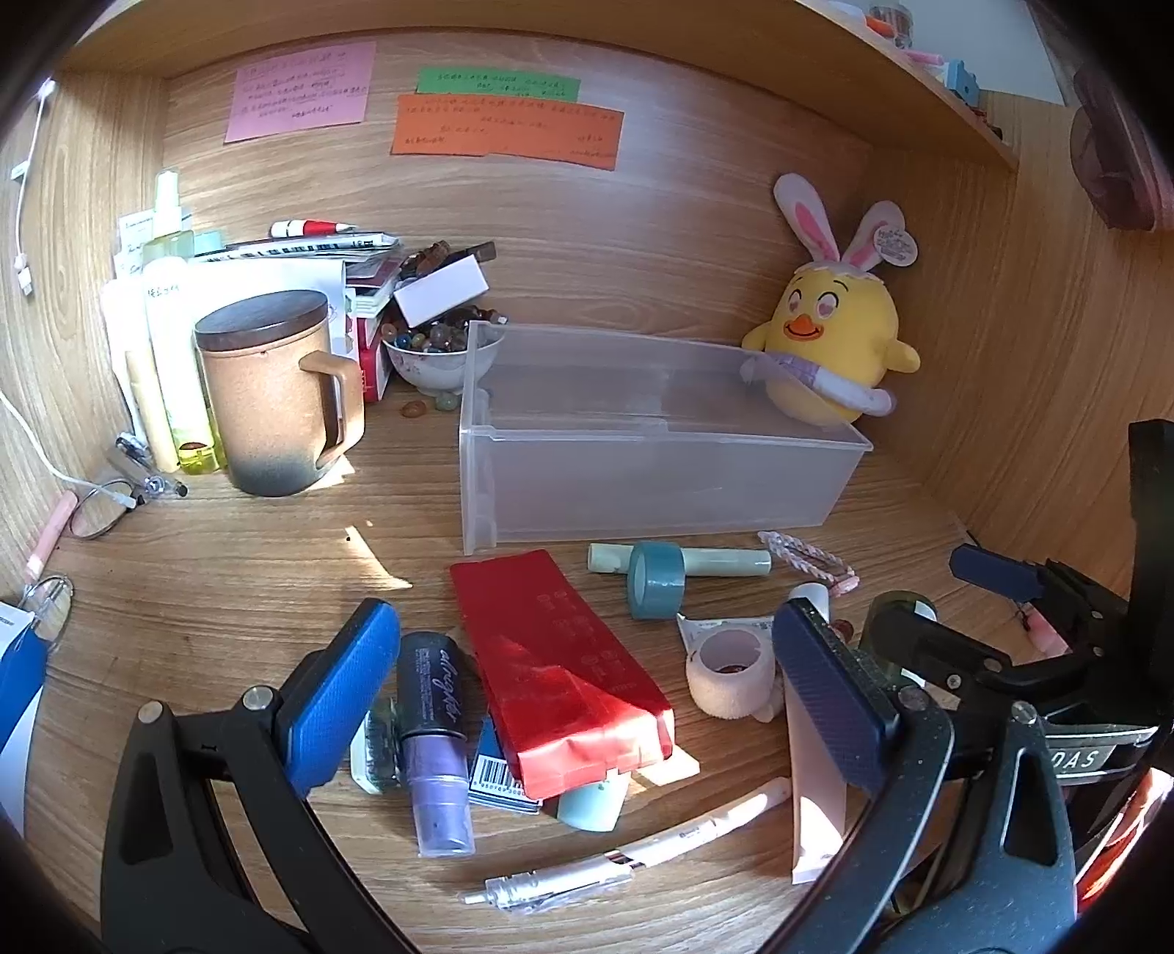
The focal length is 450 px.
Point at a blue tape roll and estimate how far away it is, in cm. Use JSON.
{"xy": [658, 564], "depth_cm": 20.2}
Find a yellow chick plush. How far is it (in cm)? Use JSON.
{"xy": [833, 326], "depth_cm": 36.6}
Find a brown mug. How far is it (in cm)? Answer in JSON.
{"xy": [271, 369], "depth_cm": 19.8}
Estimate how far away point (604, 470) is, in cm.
22.7
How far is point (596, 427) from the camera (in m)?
0.370
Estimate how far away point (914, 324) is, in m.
0.373
